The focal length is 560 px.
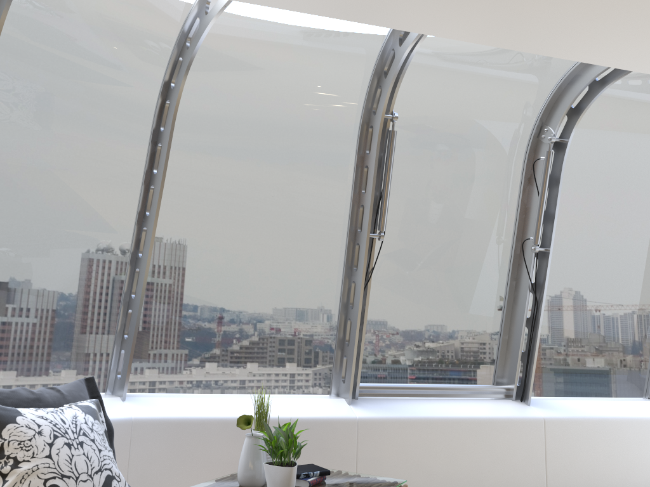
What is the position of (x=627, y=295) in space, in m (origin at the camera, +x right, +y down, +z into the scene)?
(2.74, 0.47, 5.11)

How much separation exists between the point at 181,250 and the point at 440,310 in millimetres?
2155

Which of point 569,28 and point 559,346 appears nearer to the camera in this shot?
point 569,28

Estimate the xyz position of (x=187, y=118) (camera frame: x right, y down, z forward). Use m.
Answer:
(-0.98, -0.90, 4.03)

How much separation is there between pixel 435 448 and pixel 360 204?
6.24ft

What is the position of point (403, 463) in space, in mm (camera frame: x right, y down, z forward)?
(568, 1598, 4079)

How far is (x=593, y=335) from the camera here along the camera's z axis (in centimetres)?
507

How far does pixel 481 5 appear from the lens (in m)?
2.92

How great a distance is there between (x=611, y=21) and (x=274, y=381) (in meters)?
3.30

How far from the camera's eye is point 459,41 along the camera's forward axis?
12.8 feet

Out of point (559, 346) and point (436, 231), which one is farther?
point (559, 346)

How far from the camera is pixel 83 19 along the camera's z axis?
3.38m

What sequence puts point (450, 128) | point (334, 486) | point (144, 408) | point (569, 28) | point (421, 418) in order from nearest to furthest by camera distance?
point (334, 486)
point (569, 28)
point (144, 408)
point (421, 418)
point (450, 128)

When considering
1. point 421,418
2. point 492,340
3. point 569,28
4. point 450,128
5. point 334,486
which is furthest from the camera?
point 492,340

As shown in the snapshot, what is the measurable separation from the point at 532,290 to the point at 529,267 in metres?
0.21

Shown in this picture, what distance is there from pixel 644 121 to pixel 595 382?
235 centimetres

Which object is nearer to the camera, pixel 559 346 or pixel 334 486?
pixel 334 486

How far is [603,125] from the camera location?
470cm

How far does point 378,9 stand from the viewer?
2.98 m

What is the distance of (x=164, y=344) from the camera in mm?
4191

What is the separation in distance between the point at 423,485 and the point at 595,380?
2113mm

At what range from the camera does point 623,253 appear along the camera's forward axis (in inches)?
198

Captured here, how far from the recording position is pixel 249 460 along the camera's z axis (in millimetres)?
2838
